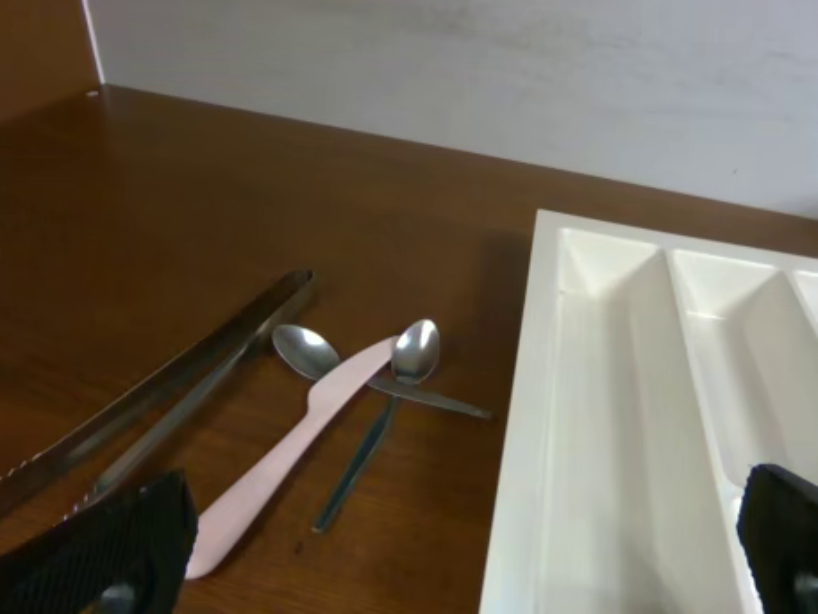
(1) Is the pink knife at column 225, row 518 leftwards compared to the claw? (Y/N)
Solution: Y
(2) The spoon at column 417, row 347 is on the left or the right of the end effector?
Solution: left
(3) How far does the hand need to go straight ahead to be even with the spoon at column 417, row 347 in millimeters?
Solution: 212
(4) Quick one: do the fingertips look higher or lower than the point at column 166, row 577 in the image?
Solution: higher
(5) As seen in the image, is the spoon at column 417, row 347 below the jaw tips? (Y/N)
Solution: N
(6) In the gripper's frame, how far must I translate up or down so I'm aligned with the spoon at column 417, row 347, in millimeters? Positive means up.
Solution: -100
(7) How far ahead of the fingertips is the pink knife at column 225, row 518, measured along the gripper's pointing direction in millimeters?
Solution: 111
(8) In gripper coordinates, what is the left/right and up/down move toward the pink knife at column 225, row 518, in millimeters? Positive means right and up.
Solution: -106, -125
